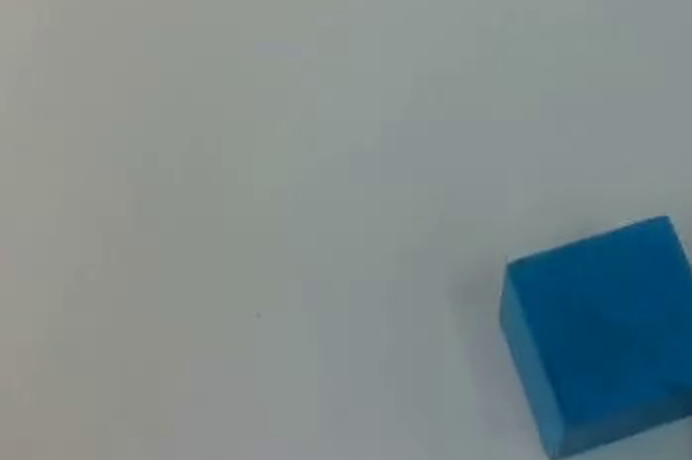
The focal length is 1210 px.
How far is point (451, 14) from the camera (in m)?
0.42
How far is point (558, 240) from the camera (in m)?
0.39
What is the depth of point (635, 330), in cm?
32.8
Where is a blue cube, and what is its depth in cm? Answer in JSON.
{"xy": [619, 355], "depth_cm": 32.5}
